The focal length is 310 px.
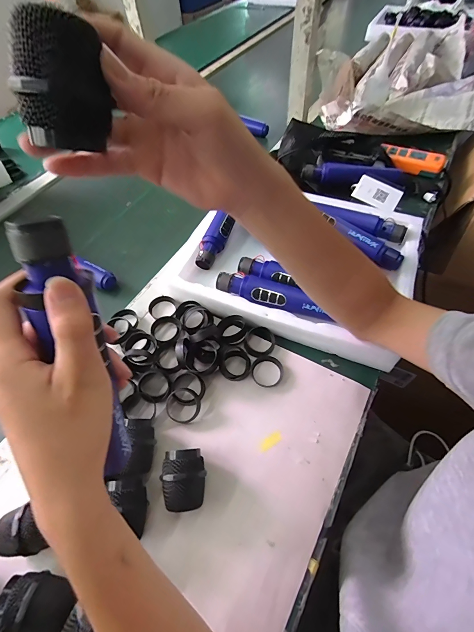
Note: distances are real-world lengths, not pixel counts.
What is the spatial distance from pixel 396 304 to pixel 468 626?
0.29 m

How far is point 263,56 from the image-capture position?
4.337ft

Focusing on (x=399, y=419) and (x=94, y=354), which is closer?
(x=94, y=354)

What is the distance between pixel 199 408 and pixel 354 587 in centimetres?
24.3

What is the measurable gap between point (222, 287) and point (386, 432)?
401 mm

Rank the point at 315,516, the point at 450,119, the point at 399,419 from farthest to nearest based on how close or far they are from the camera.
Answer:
the point at 450,119 → the point at 399,419 → the point at 315,516

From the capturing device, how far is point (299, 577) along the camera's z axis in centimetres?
31.3

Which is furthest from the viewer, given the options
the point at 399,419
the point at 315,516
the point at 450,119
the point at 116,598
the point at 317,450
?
the point at 450,119

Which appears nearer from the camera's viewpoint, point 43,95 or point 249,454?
point 43,95

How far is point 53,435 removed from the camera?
163 millimetres

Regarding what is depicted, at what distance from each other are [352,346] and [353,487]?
252mm

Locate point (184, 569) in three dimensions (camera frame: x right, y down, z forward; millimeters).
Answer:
(-53, 255, 316)

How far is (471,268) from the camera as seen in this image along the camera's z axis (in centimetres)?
69.1

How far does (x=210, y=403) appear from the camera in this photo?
0.41 metres

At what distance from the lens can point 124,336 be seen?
0.47m

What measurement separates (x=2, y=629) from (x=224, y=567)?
0.19 m

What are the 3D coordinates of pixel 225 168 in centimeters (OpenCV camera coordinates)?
(-0.8, -10.0, 21.4)

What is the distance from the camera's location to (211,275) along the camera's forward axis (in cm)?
53.6

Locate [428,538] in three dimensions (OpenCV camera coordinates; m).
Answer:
(0.203, 0.236, 0.333)

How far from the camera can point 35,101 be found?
0.499ft

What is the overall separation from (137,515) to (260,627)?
15.2cm

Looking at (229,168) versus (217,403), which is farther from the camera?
(217,403)

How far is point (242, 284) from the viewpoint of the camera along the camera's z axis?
1.548 feet
